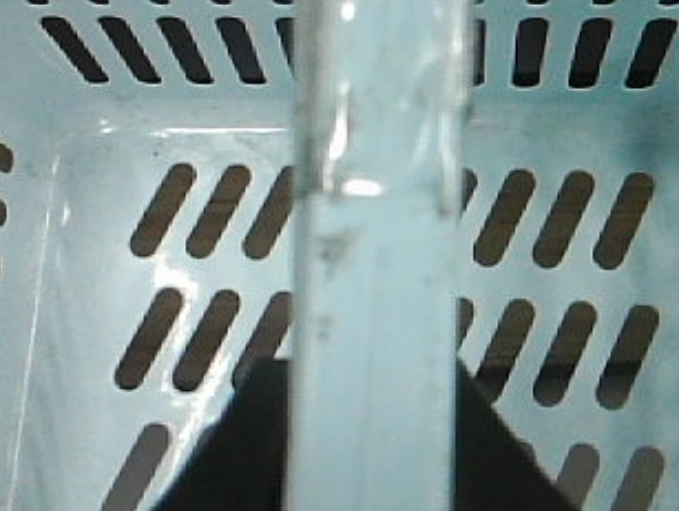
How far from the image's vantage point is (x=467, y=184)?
341 mm

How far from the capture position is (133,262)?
342 mm

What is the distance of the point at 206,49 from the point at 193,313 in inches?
3.16

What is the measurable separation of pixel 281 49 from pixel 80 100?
74 mm

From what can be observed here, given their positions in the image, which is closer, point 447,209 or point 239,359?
point 447,209

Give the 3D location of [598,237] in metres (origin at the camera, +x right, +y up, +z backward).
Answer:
(0.078, 0.005, -0.329)

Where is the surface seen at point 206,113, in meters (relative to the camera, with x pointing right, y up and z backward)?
(-0.043, 0.045, -0.348)

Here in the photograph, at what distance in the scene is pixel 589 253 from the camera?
1.074ft

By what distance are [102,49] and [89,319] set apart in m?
0.08

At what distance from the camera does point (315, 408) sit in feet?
0.26

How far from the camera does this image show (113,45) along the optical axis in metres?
0.32

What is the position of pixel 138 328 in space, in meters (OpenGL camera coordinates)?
(-0.061, -0.022, -0.338)

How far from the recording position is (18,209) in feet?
1.09

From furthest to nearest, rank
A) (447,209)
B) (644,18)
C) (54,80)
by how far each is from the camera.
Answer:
(54,80) > (644,18) > (447,209)

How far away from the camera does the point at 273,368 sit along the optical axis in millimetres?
104

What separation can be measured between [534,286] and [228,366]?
3.70 inches

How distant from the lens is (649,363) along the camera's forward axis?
1.052 feet

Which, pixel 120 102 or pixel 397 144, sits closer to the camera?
pixel 397 144

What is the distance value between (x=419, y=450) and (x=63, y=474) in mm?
270

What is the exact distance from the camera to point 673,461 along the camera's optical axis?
31.4cm

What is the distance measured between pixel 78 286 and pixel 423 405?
0.28 m

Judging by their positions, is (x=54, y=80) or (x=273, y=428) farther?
(x=54, y=80)

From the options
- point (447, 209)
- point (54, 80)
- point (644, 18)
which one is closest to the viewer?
point (447, 209)
